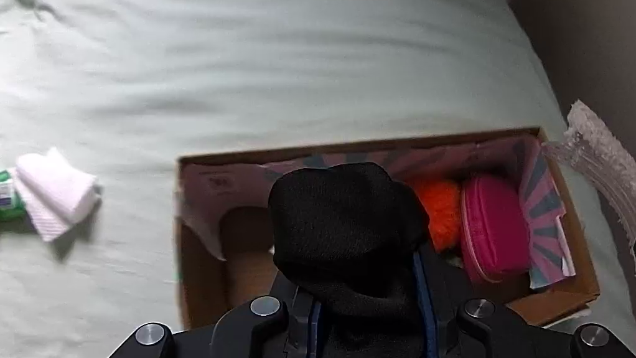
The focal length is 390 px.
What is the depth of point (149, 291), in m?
0.29
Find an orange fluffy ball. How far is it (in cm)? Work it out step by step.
Position in the image: (445, 215)
Edge pixels: (432, 178), (458, 245)
Span in the image = √((458 - 432)² + (245 - 178)²) = 72 px
Physical span ≈ 6.4 cm
Depth = focal length · physical span / span in the image = 390 · 6.4 / 72 = 34.7 cm
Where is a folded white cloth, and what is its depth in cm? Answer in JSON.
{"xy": [56, 200], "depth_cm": 27.6}
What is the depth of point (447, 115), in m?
0.44
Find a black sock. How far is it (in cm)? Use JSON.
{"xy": [351, 249], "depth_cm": 7.8}
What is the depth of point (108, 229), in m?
0.31
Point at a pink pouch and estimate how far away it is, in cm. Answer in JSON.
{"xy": [495, 231], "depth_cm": 31.7}
